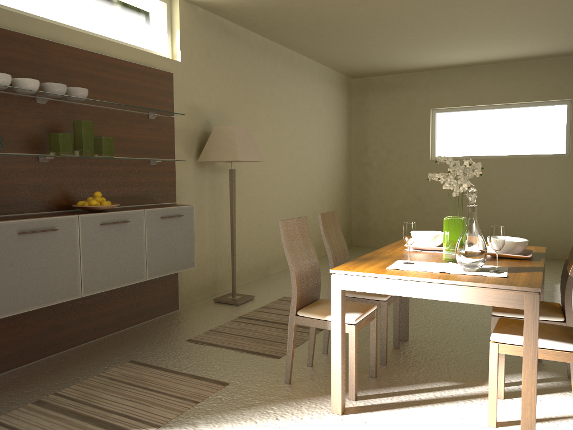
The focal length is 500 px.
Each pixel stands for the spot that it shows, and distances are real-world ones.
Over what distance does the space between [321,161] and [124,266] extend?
4536 mm

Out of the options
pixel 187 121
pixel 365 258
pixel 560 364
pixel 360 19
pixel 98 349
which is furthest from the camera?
pixel 360 19

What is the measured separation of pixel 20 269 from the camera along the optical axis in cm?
300

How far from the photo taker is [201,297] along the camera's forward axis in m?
5.19

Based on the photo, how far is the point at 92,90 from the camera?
12.6 ft

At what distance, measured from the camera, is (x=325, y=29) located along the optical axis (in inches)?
229

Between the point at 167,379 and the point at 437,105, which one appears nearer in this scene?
the point at 167,379

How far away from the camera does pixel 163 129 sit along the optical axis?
4552 mm

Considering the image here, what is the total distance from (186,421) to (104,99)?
2.57m

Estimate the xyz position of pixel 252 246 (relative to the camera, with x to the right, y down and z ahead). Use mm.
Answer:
(-418, 377, 6025)

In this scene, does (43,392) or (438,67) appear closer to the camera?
(43,392)

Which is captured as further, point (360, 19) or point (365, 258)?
point (360, 19)

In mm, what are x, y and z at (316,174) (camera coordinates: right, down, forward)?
(467, -621, 7597)

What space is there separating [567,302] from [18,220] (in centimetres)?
325

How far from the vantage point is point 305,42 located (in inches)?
250

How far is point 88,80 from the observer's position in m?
3.80

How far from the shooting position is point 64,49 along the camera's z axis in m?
3.61

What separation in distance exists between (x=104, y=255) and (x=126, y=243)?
218 mm

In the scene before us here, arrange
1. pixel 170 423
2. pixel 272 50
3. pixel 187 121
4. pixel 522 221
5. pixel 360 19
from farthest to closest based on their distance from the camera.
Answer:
pixel 522 221, pixel 272 50, pixel 360 19, pixel 187 121, pixel 170 423

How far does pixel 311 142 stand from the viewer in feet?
24.3

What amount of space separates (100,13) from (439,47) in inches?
176

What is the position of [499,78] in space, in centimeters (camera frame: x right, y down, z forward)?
(329, -212, 768)

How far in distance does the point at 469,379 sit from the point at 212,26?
4144 millimetres
